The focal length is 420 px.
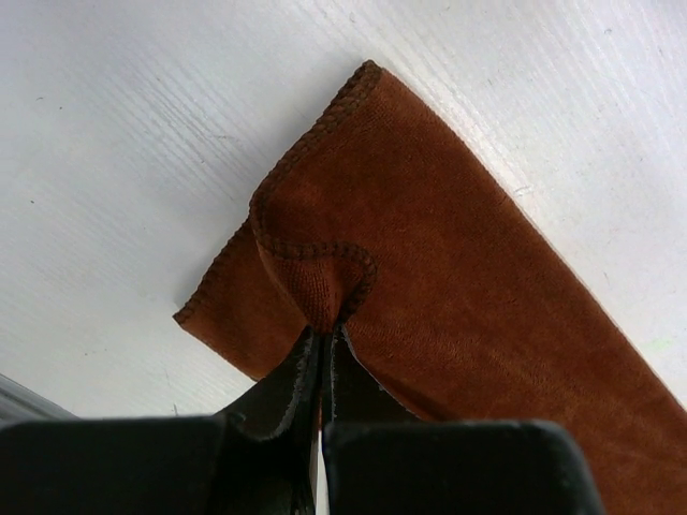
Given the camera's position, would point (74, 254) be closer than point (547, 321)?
Yes

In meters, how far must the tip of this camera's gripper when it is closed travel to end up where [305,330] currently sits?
0.015

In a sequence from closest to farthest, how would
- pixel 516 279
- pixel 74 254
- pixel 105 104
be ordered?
pixel 105 104 < pixel 74 254 < pixel 516 279

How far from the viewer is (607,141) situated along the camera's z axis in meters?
0.176

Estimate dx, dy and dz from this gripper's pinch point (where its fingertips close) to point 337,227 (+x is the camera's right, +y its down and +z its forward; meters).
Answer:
(0.003, -0.038, 0.030)

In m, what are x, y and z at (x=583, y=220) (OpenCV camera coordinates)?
(0.106, -0.019, 0.190)

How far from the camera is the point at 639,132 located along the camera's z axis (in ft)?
0.576

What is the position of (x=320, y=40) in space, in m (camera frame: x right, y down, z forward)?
(-0.011, -0.080, 0.150)

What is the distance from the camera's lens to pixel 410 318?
200 millimetres

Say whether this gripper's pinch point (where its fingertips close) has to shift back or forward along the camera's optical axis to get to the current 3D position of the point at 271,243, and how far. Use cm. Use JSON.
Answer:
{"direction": "forward", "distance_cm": 2.2}

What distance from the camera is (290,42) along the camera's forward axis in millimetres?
149

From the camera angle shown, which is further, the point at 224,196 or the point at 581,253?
the point at 581,253

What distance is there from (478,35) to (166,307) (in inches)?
6.68

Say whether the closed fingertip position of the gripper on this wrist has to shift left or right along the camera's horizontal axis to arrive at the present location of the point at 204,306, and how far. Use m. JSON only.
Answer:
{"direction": "left", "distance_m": 0.057}

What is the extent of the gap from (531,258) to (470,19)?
10.2cm

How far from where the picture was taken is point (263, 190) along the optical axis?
0.547ft

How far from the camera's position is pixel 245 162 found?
0.165m

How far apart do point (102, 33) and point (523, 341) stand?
22.2 centimetres

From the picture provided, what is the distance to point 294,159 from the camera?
0.162m

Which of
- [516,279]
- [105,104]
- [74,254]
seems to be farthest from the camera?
[516,279]

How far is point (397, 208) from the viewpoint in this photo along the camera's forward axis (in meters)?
0.176

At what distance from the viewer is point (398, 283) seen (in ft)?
0.629

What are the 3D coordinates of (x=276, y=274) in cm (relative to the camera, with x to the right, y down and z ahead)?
(-3.0, 0.5, 17.0)

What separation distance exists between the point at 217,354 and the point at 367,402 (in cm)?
13.7

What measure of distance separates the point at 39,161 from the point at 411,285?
0.158m

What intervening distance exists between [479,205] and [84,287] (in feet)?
0.567
